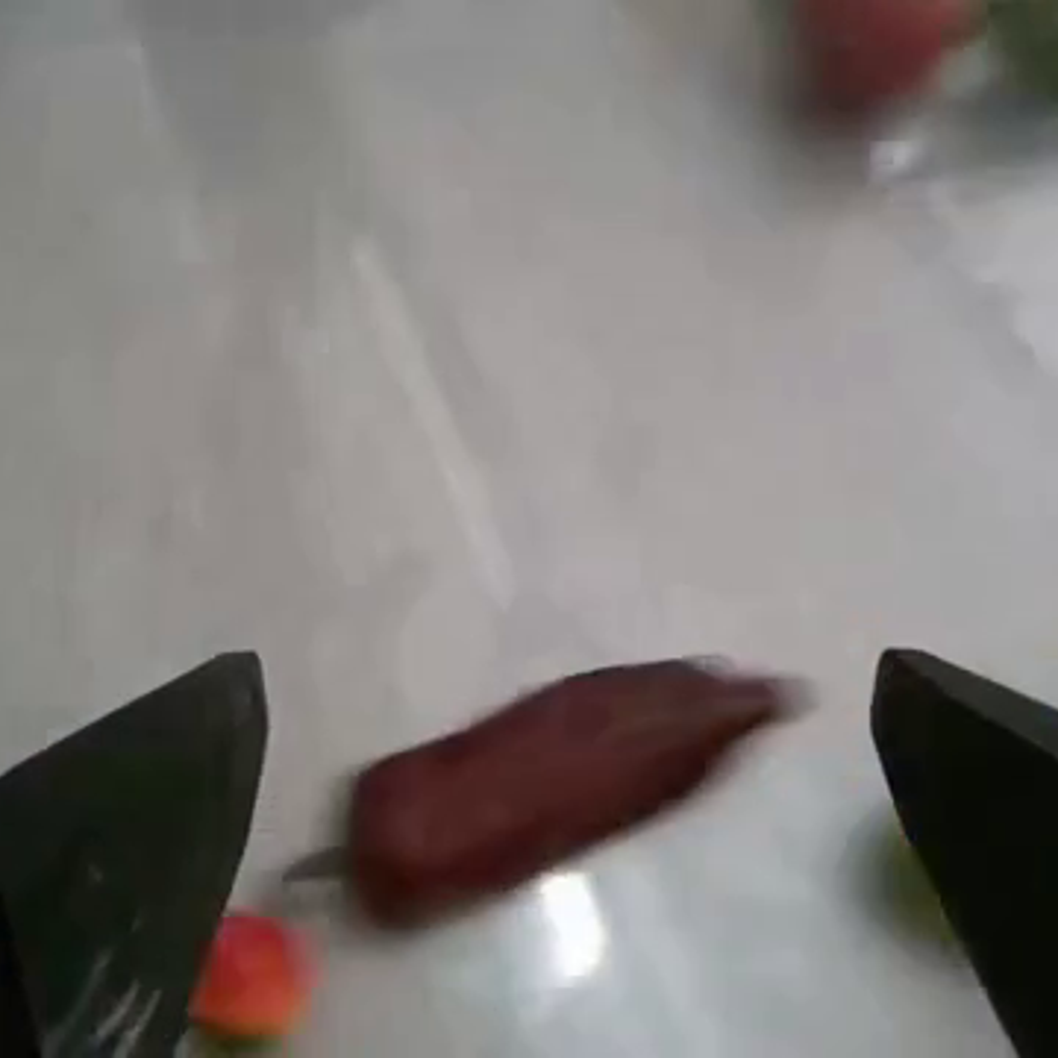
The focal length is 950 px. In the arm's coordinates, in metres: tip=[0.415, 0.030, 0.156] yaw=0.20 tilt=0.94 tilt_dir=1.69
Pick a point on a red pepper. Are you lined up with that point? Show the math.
Red pepper: pixel (480, 806)
Going straight down, the gripper lands at: (454, 944)
Gap right in the picture ≈ 0.003 m
Gap up in the picture ≈ 0.023 m
Picture right, in the arm's axes = (cos(yaw), sin(yaw)) = (cos(0.20), sin(0.20)) = (0.980, 0.199)
Picture up, in the arm's axes = (-sin(yaw), cos(yaw)) = (-0.199, 0.980)
Move = gap right × picture right + gap up × picture up = 0.003 × (0.980, 0.199) + 0.023 × (-0.199, 0.980) = (-0.002, 0.023) m
Target = tip + move = (0.415, 0.030) + (-0.002, 0.023) = (0.413, 0.053) m
Length of the move = √((-0.002)² + 0.023²) = 0.023 m
Lined up (within 0.02 m)? 0.023 ≥ 0.02, so no
